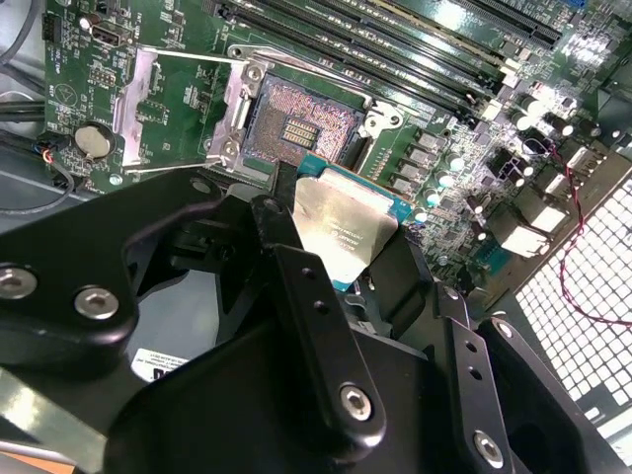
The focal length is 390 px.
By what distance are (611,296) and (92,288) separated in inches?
8.83

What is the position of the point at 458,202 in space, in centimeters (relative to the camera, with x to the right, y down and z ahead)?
(9.4, -2.1, 25.5)

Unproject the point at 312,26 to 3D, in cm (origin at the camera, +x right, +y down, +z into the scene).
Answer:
(-0.1, -10.5, 19.5)

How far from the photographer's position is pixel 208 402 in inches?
2.42

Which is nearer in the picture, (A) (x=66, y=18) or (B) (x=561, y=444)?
(B) (x=561, y=444)

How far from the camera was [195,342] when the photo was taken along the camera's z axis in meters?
0.202

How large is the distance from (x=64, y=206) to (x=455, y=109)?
9.48 inches

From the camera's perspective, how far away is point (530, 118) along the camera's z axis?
216mm

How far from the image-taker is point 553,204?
22.6 cm

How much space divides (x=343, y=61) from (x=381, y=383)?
0.174 meters

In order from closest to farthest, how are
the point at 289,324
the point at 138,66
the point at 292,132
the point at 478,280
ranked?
the point at 289,324 < the point at 138,66 < the point at 292,132 < the point at 478,280

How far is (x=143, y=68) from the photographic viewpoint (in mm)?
163

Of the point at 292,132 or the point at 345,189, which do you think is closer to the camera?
the point at 345,189

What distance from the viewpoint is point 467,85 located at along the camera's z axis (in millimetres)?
210

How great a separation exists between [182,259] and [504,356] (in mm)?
90

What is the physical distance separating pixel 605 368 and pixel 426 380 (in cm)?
15.0

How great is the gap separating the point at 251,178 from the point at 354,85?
3.30 inches

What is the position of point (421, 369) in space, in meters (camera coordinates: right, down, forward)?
(0.025, 0.031, 0.090)

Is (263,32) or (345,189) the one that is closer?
(345,189)

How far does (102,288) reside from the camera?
2.55 inches

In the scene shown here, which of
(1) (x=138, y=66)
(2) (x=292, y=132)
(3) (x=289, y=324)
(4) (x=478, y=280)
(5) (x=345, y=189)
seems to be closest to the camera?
(3) (x=289, y=324)

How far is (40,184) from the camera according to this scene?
0.245 meters

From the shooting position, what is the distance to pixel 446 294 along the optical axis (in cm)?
11.7
